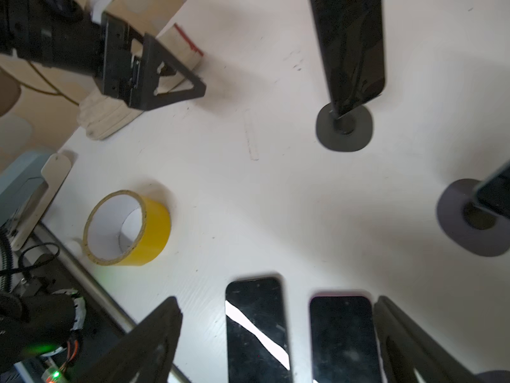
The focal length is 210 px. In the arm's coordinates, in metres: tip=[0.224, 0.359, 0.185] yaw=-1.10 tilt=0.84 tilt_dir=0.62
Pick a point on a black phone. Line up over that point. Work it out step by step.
Black phone: pixel (343, 338)
Where the gripper would land: (298, 288)
Gap right in the image ≈ 0.047 m
Gap up in the image ≈ -0.045 m
Image right, in the arm's axes = (cos(yaw), sin(yaw)) = (cos(-1.10), sin(-1.10)) = (0.454, -0.891)
Image up, in the arm's axes = (-sin(yaw), cos(yaw)) = (0.891, 0.454)
Move = gap right * image right + gap up * image up = 0.047 * (0.454, -0.891) + (-0.045) * (0.891, 0.454) = (-0.019, -0.062) m
New position = tip + move = (0.224, 0.359) + (-0.019, -0.062) = (0.205, 0.297) m
Distance to move = sqrt((-0.019)^2 + (-0.062)^2) = 0.065 m
Lined up before the move (within 0.02 m)? 0.065 >= 0.02, so no
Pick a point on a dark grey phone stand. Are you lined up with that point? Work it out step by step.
Dark grey phone stand: pixel (343, 133)
Where the gripper would land: (298, 288)
Gap right in the image ≈ 0.071 m
Gap up in the image ≈ 0.193 m
Image right, in the arm's axes = (cos(yaw), sin(yaw)) = (cos(-1.10), sin(-1.10)) = (0.454, -0.891)
Image up, in the arm's axes = (-sin(yaw), cos(yaw)) = (0.891, 0.454)
Move = gap right * image right + gap up * image up = 0.071 * (0.454, -0.891) + 0.193 * (0.891, 0.454) = (0.204, 0.024) m
New position = tip + move = (0.224, 0.359) + (0.204, 0.024) = (0.428, 0.383) m
Distance to move = sqrt(0.204^2 + 0.024^2) = 0.205 m
Lined up (within 0.02 m)? 0.205 >= 0.02, so no
